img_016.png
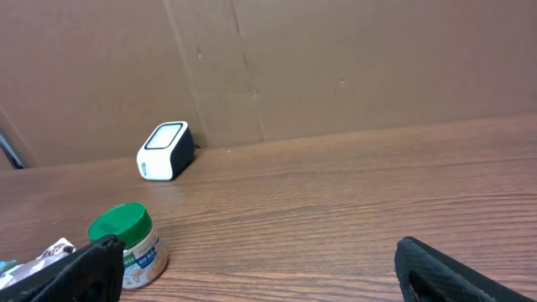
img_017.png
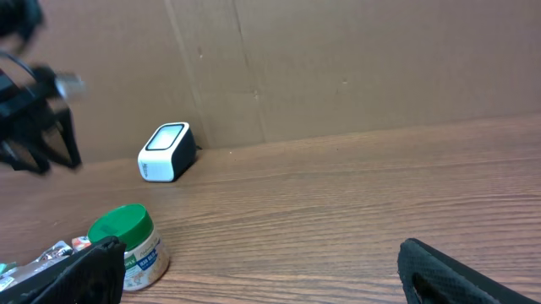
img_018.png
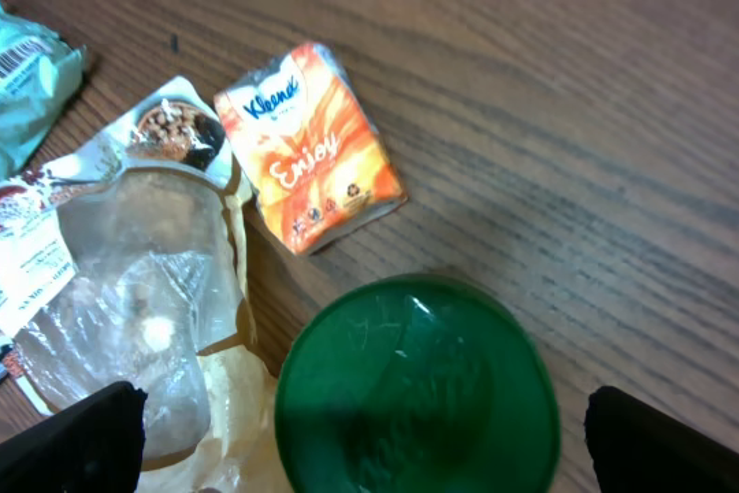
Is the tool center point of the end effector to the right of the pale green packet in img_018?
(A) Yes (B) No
(A)

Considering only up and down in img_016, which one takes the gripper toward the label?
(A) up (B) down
(B)

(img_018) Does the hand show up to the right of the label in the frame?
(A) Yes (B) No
(A)

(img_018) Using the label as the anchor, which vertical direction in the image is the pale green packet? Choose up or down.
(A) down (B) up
(B)

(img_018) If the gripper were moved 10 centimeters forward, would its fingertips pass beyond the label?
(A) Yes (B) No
(A)

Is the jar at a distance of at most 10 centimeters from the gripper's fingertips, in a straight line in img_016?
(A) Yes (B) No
(B)

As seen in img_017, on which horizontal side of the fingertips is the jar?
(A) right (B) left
(B)

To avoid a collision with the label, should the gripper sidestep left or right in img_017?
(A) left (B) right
(B)

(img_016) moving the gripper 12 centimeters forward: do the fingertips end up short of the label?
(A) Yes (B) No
(A)

